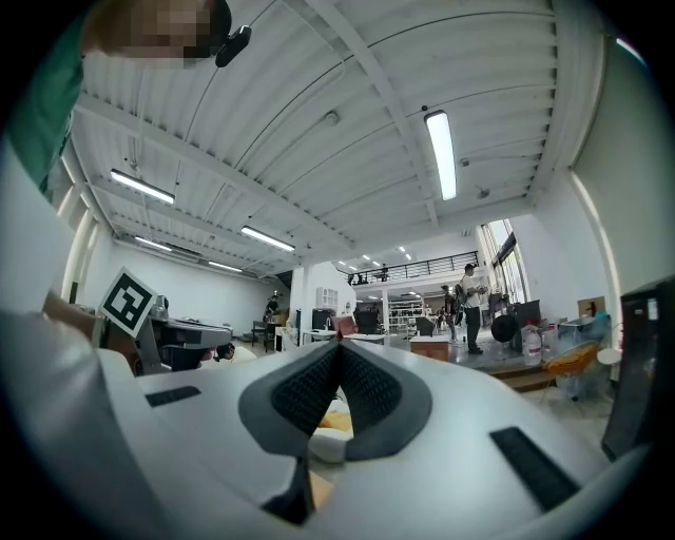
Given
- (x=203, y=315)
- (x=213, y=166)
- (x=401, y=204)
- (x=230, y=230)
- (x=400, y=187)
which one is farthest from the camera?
(x=203, y=315)

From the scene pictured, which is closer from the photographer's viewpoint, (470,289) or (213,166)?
(213,166)

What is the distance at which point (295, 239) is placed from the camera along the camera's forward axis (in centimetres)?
388.1

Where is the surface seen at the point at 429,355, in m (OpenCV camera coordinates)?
(1.396, 1.500, 2.102)

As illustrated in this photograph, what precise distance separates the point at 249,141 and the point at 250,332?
6532mm

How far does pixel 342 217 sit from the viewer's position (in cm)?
300.9

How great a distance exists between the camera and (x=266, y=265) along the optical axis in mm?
5660

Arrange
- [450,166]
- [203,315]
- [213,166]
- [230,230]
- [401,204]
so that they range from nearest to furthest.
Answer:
[450,166]
[213,166]
[401,204]
[230,230]
[203,315]

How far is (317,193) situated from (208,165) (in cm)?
158.5

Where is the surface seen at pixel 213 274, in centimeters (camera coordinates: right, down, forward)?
(-483.9, 52.1, 507.2)

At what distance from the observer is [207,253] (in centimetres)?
424.9

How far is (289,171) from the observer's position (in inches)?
75.04

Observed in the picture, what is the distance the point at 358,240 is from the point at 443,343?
2.838 meters

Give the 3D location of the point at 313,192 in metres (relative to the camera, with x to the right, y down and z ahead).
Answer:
(-0.424, -1.059, 2.323)

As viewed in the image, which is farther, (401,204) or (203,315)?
(203,315)

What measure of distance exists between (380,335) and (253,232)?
3.260 m

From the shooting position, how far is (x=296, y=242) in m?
4.021

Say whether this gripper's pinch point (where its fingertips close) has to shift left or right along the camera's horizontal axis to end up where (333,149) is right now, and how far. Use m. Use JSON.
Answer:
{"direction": "left", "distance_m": 0.079}

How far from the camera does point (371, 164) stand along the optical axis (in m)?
1.804

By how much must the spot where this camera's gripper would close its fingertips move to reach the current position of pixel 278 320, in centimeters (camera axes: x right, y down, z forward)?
(-205.7, 190.6, 478.4)

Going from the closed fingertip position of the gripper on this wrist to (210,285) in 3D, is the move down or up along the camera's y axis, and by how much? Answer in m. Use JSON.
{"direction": "down", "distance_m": 0.855}

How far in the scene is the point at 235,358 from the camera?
5.300 ft

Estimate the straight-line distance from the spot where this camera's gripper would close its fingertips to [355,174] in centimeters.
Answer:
225.6

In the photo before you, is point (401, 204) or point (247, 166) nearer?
point (247, 166)

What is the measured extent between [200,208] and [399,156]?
3580 millimetres

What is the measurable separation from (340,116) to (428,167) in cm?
128.2

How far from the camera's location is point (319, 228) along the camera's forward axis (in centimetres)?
310.1
